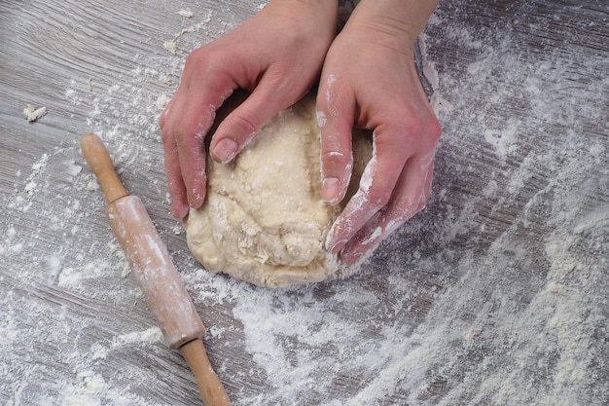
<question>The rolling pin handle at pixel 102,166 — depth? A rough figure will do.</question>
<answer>62 centimetres</answer>
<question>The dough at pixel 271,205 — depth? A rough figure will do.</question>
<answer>57 centimetres</answer>
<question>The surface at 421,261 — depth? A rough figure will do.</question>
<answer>62 centimetres</answer>
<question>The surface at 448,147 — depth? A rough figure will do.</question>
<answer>63 centimetres</answer>
